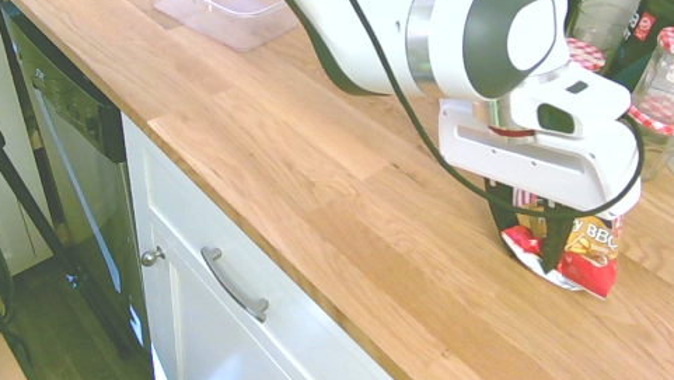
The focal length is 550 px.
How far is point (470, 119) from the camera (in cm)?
54.0
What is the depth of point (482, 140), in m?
0.540
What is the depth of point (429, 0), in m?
0.384
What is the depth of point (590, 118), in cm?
41.6
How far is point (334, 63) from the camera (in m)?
0.453
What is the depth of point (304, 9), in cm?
42.1
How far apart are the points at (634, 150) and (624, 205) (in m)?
0.044
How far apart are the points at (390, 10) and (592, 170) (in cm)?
21.2
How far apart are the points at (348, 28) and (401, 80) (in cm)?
6.0
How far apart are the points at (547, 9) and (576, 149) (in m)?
0.126
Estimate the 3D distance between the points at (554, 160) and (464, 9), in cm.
19.1
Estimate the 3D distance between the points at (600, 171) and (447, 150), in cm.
17.7
